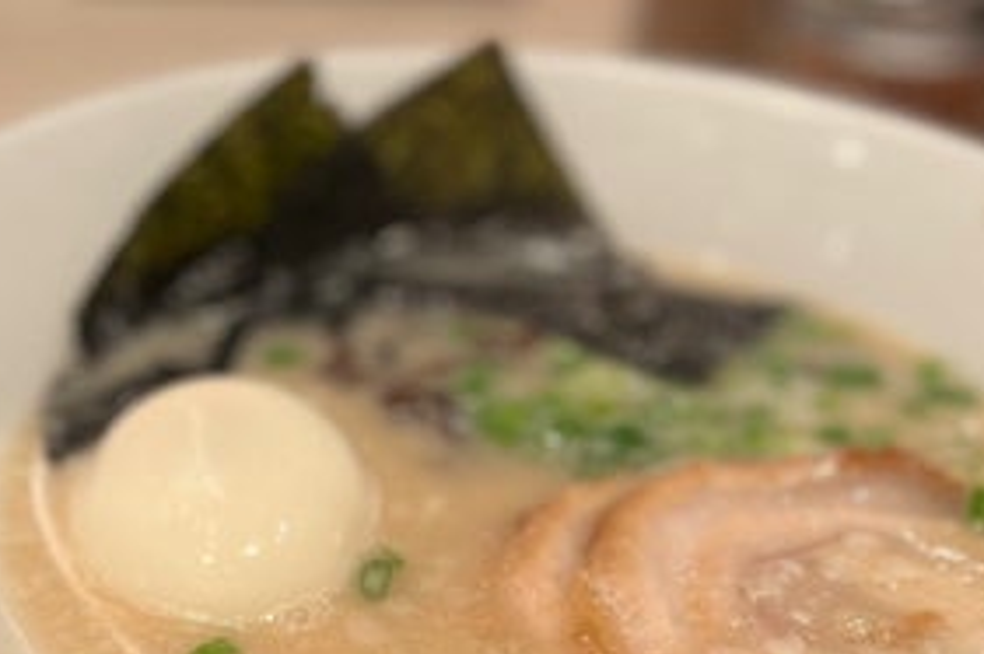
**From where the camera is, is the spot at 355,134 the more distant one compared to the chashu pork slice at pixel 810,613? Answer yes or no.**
yes

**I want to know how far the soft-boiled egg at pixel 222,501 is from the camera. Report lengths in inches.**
17.7 in

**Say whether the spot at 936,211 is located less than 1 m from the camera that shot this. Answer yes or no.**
yes

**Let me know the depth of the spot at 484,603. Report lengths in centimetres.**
44.5 cm

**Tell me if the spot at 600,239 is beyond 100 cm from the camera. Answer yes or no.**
no

